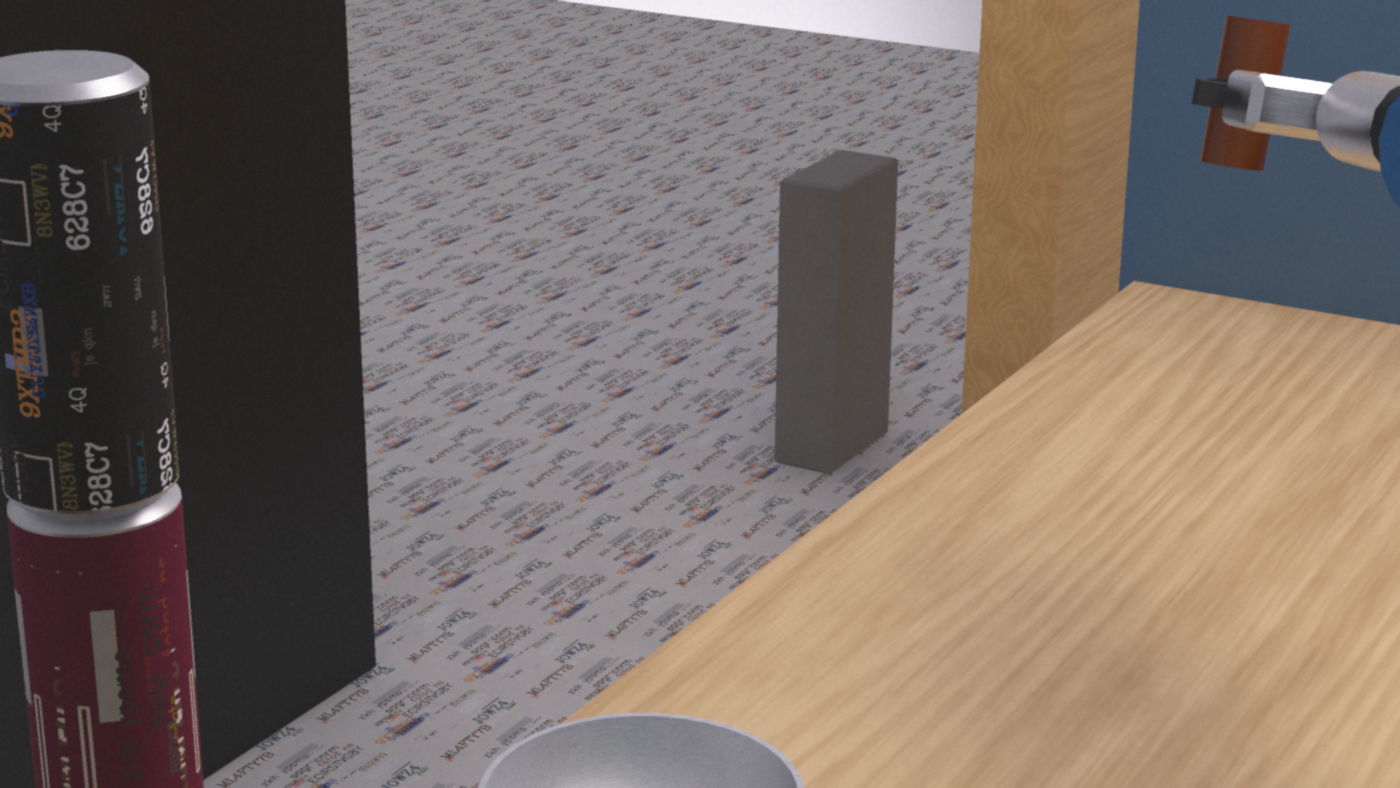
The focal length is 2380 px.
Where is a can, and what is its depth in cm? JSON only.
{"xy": [82, 290], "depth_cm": 69.0}
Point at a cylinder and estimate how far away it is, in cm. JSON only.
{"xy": [1246, 54], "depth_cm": 121.7}
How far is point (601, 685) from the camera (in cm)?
270.4
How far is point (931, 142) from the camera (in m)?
4.977
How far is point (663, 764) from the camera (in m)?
1.089
